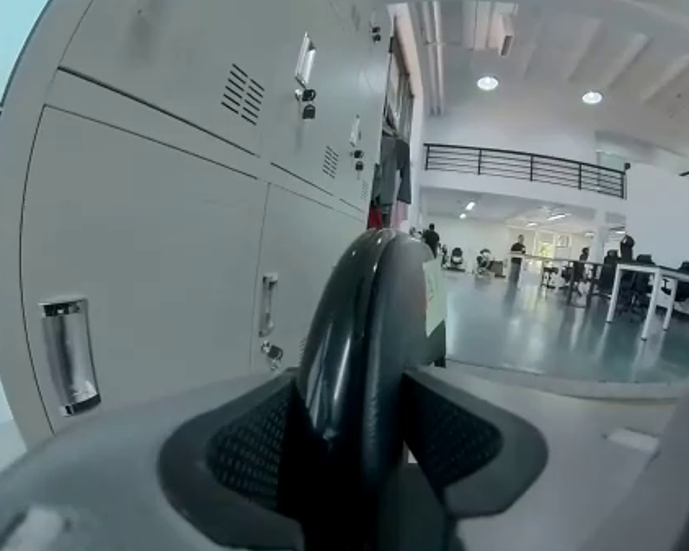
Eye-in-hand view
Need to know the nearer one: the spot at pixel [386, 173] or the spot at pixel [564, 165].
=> the spot at pixel [386, 173]
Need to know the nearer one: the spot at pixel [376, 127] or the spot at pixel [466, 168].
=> the spot at pixel [376, 127]
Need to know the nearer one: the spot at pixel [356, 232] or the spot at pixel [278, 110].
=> the spot at pixel [278, 110]
